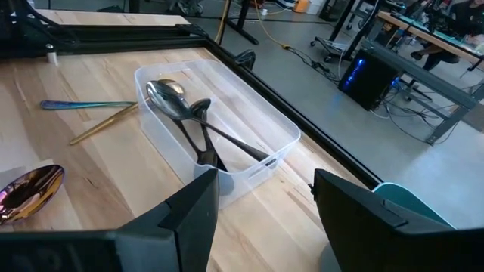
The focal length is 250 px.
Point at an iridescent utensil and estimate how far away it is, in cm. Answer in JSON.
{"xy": [26, 195], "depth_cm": 21.7}
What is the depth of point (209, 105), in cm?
39.2
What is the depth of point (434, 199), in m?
1.947
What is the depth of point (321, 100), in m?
2.576
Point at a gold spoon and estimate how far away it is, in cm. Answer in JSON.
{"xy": [103, 123], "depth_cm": 32.9}
